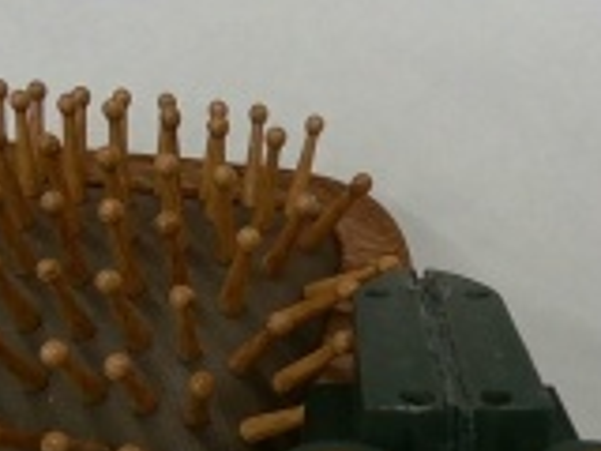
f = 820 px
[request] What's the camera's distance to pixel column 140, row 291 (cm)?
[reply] It's roughly 10.4 cm from the lens.
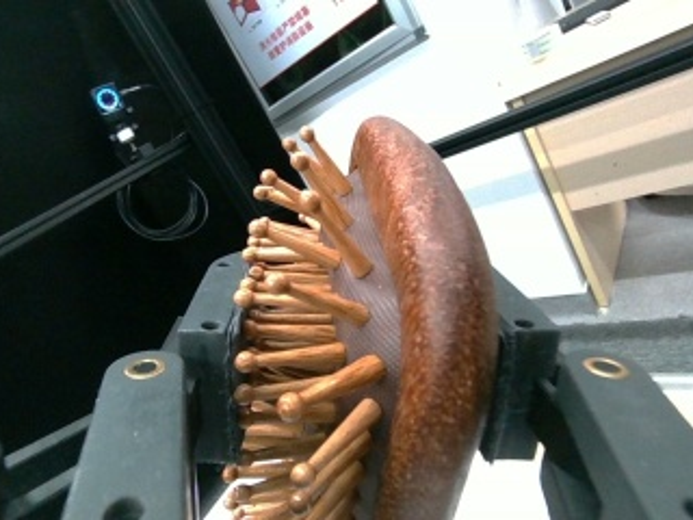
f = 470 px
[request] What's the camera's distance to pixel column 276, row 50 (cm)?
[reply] It's roughly 141.6 cm from the lens.
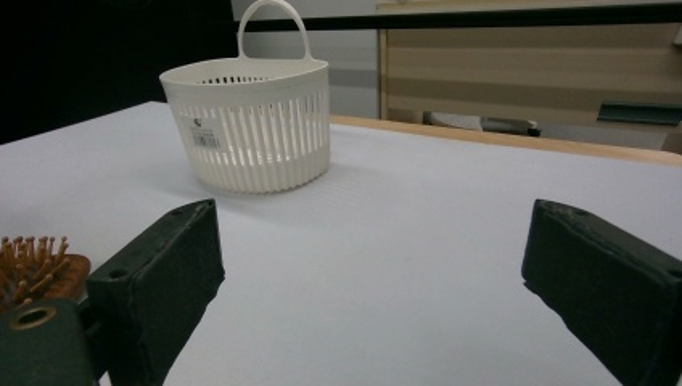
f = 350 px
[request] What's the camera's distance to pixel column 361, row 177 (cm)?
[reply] It's roughly 33.5 cm from the lens.
